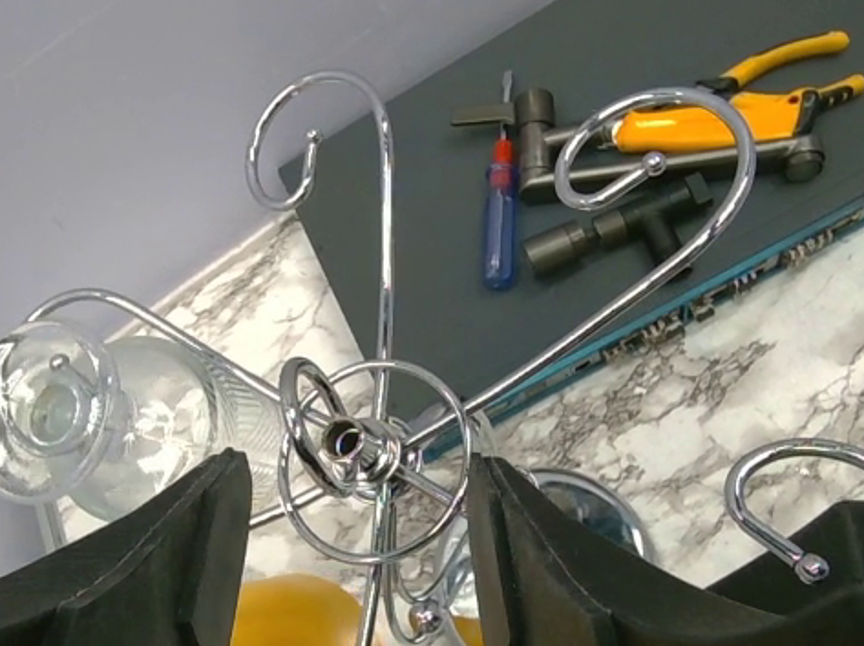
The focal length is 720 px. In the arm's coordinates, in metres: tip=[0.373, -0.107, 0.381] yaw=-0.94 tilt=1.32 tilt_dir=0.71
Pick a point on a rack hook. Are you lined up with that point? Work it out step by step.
Rack hook: at (811, 568)
Spot straight below the gripper: (549, 624)
Gap right in the picture ≈ 0.090 m
Gap up in the picture ≈ -0.017 m, ignoring height (the point only appears above the landing spot because of the viewpoint)
Picture right, in the arm's axes = (cos(yaw), sin(yaw)) = (cos(-0.94), sin(-0.94)) = (0.590, -0.808)
Picture up, in the arm's axes = (-sin(yaw), cos(yaw)) = (0.808, 0.590)
Move = gap right × picture right + gap up × picture up = 0.090 × (0.590, -0.808) + (-0.017) × (0.808, 0.590) = (0.039, -0.083) m
Target = tip + move = (0.373, -0.107) + (0.039, -0.083) = (0.412, -0.190) m
Distance to move = √(0.039² + (-0.083)²) = 0.092 m
Lined up (within 0.02 m)? 0.092 ≥ 0.02, so no
